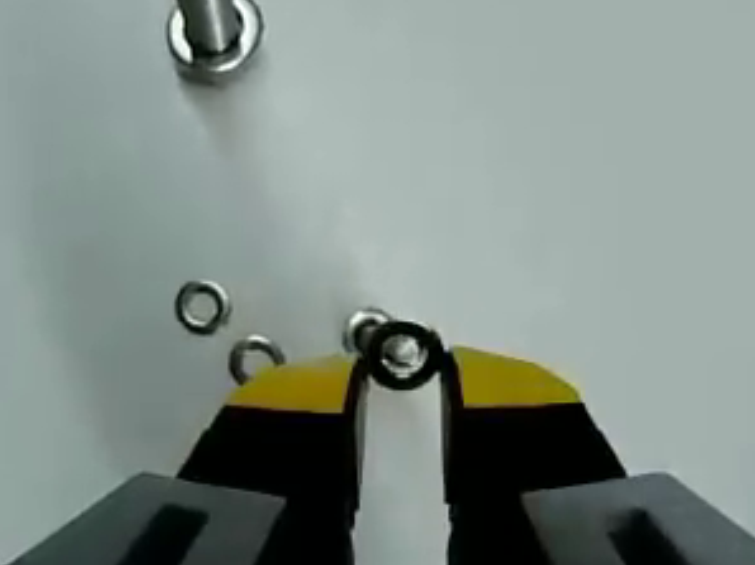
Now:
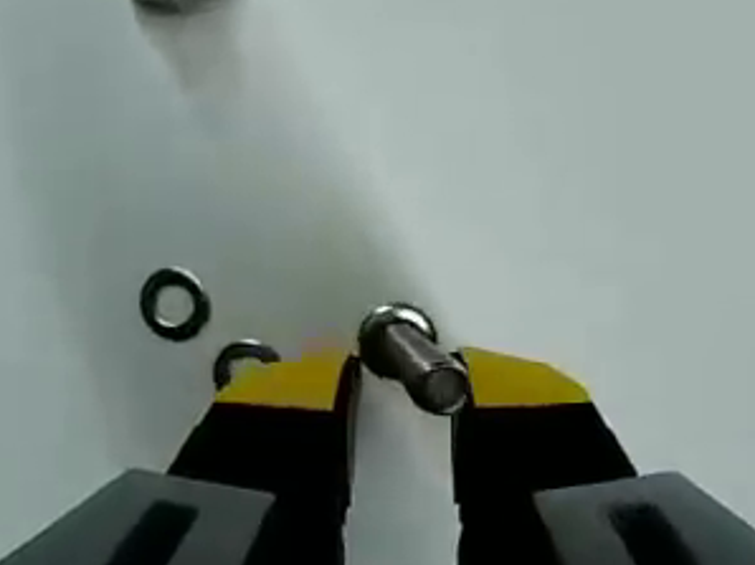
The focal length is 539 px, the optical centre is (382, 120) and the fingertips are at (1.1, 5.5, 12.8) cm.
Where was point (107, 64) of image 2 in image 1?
[148, 120]
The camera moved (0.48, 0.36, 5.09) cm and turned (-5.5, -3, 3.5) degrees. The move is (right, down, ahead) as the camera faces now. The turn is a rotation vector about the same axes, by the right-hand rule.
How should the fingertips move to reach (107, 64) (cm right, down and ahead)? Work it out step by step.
Same point in image 1: (148, 120)
Lens distortion: too large to triangulate
Depth by eye ≈ 14.1 cm
Right of the camera ≈ -8.0 cm
Down from the camera ≈ -1.6 cm
Offset = (right, down, depth) - fingertips = (-8.0, -1.6, 14.1) - (1.1, 5.5, 12.8) = (-9.1, -7.1, 1.3) cm
Between the fingers? no
